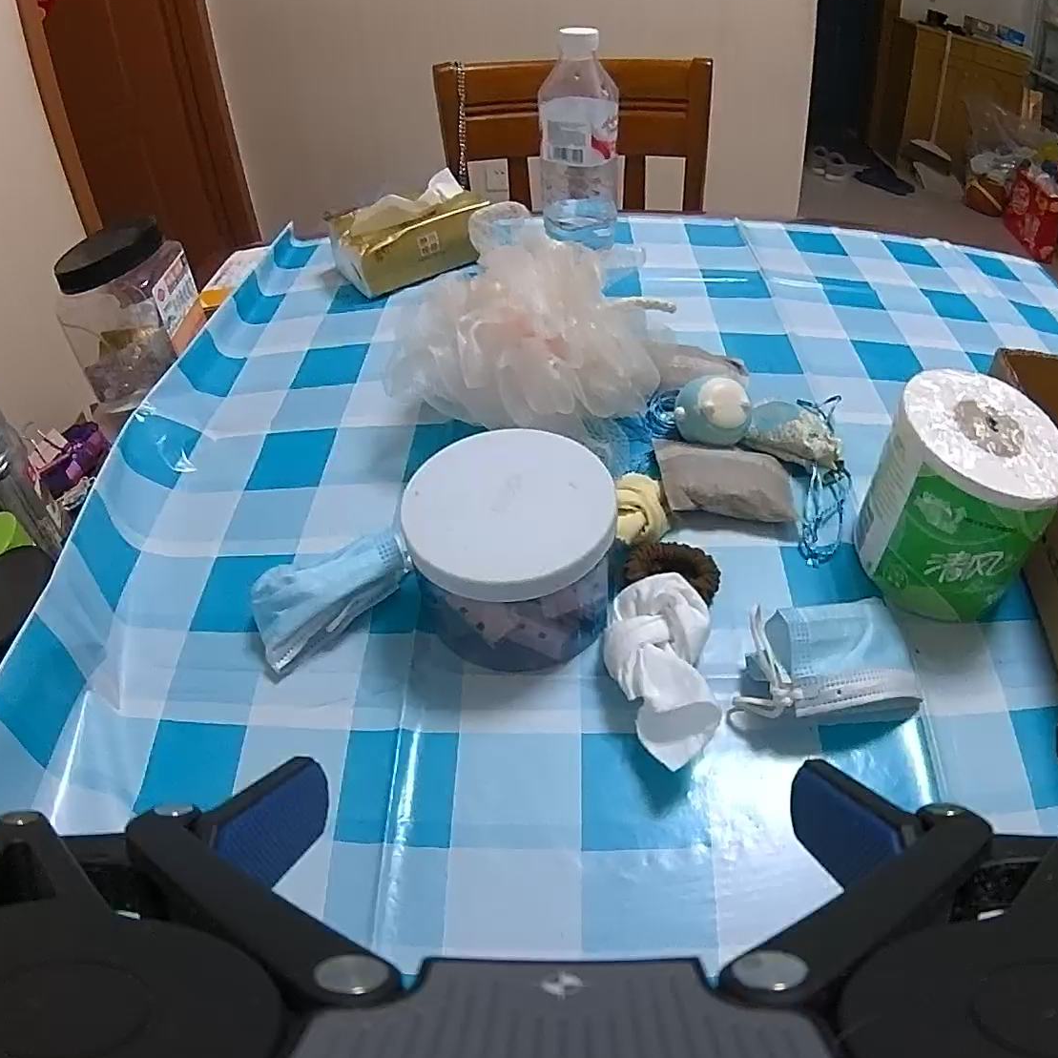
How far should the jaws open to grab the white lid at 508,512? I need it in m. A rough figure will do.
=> 0.10 m.
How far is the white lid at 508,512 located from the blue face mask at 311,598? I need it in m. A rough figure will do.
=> 0.11 m.
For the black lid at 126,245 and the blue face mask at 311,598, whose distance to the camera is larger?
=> The black lid.
